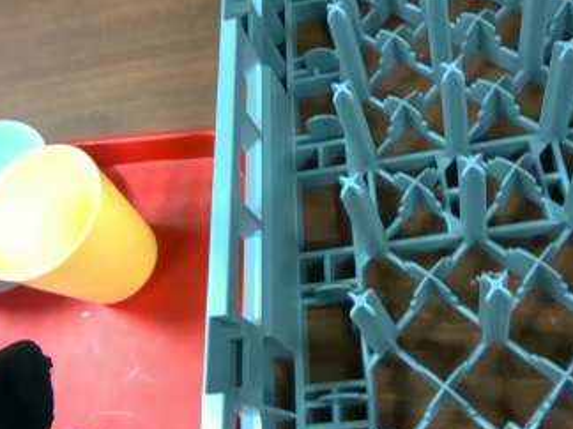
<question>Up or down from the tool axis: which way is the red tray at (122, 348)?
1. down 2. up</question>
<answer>1</answer>
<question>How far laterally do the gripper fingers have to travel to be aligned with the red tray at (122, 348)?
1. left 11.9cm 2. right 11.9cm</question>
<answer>1</answer>
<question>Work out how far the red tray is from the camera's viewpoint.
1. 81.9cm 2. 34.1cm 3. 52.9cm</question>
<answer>2</answer>
